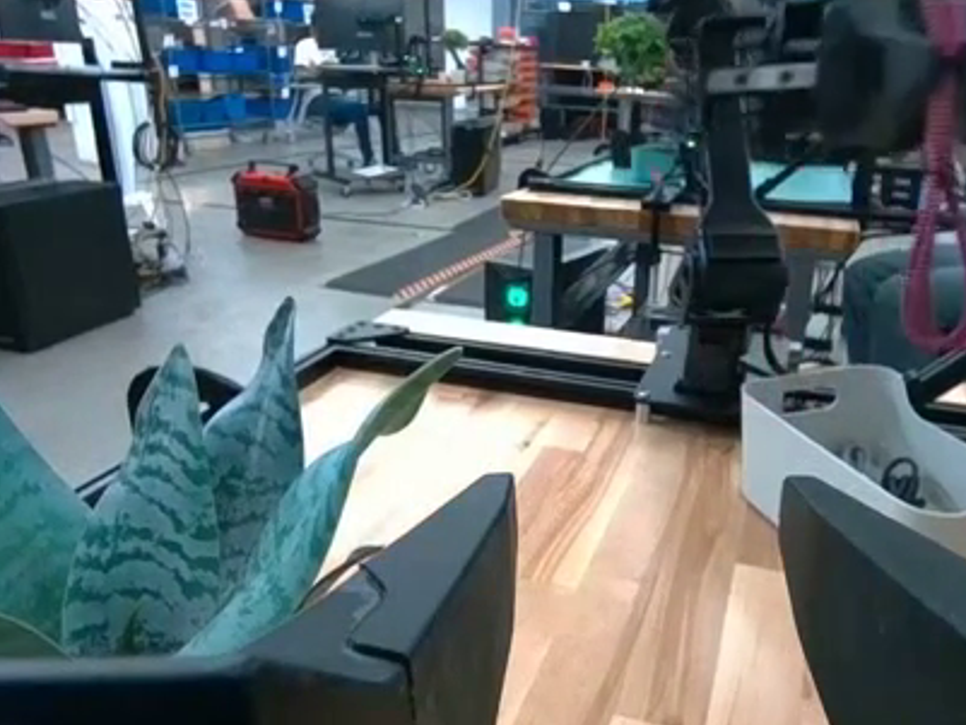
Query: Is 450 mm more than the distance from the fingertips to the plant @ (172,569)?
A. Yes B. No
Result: A
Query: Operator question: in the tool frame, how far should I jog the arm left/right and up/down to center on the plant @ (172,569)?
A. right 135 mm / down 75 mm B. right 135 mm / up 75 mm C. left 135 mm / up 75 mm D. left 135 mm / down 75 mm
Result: D
